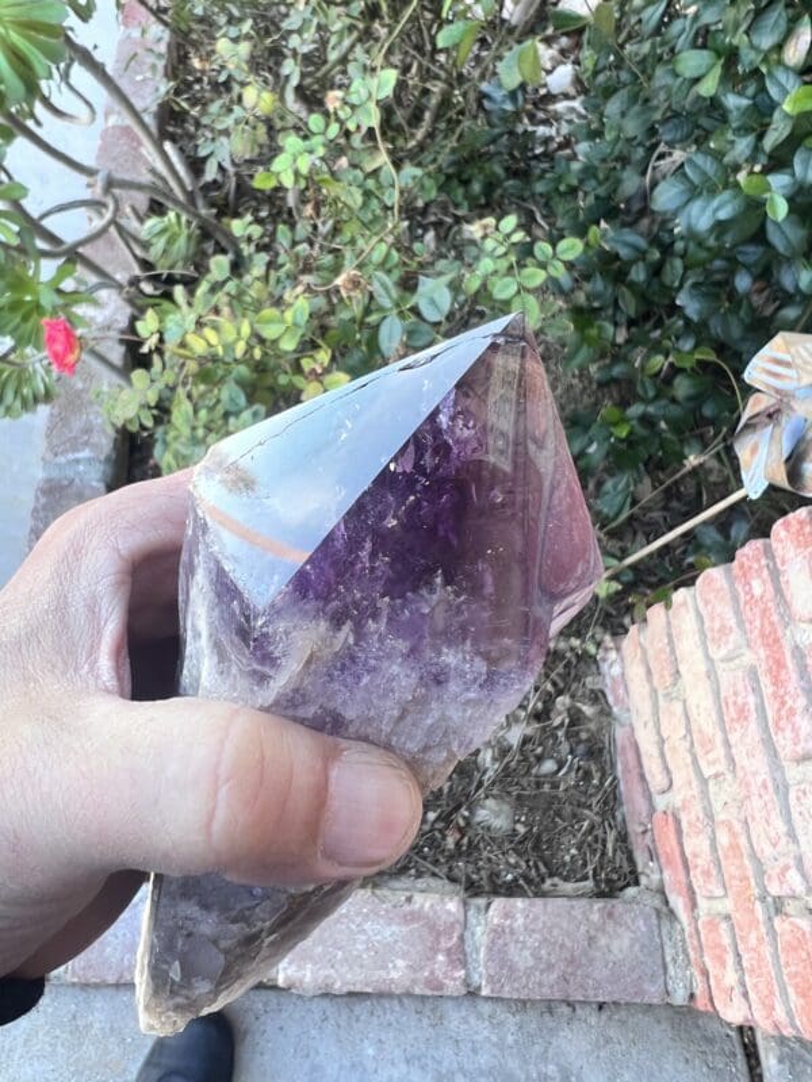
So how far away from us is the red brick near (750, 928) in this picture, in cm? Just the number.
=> 112.4
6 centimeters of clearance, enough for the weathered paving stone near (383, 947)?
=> No.
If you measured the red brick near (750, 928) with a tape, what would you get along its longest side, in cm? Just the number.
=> 18.8
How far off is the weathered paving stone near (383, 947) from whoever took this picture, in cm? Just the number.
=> 126.7
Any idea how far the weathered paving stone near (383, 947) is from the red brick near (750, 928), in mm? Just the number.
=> 357
